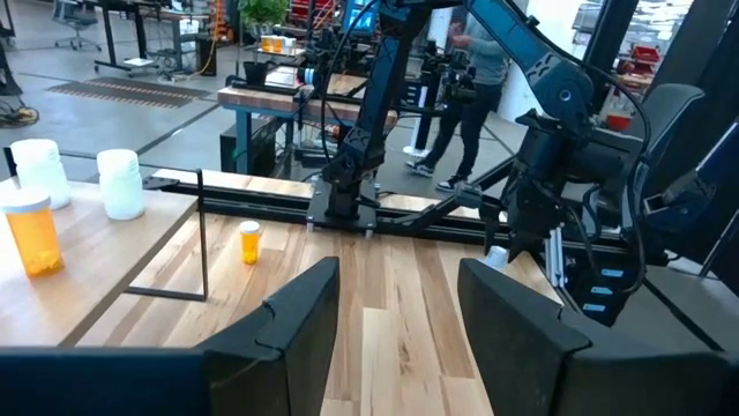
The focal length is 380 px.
the orange medicine bottle located at <27, 202> forward offset from the fingertips along the tool axis (cm) ... 14.5
the orange medicine bottle located at <27, 202> side relative to gripper (left/right) ... left
